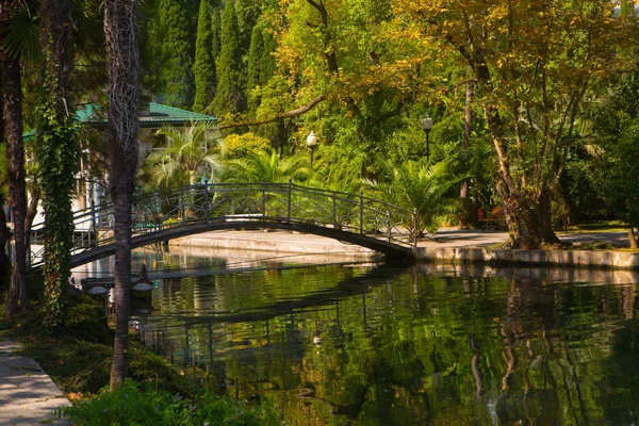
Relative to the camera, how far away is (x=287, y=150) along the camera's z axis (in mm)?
49094

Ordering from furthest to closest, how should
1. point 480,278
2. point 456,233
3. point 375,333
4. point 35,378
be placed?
point 456,233, point 480,278, point 375,333, point 35,378

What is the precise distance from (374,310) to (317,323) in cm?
162

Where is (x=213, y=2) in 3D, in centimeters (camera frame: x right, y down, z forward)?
(-763, -1515, 7200)

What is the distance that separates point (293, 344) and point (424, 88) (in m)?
12.5

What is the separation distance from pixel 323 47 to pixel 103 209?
15939mm

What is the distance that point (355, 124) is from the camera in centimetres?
3584

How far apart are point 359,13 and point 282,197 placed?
287 inches

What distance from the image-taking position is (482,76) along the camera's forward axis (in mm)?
24234

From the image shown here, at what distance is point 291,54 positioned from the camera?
36.1 meters

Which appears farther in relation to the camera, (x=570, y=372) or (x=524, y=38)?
(x=524, y=38)

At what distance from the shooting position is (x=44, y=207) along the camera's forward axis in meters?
13.6

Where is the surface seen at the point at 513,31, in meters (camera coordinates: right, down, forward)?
(4.47, -4.18, 23.00)

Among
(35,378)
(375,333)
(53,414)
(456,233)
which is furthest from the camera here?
(456,233)

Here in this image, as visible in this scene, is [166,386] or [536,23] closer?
[166,386]

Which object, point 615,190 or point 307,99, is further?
point 307,99

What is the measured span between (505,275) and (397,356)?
939cm

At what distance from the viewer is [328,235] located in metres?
25.8

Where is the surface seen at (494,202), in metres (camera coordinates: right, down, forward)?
(5.86, -0.34, 33.44)

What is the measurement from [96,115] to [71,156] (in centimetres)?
673

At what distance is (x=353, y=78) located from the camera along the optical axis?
86.4ft

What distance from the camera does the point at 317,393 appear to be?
37.3ft

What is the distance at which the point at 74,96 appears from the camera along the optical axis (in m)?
17.7
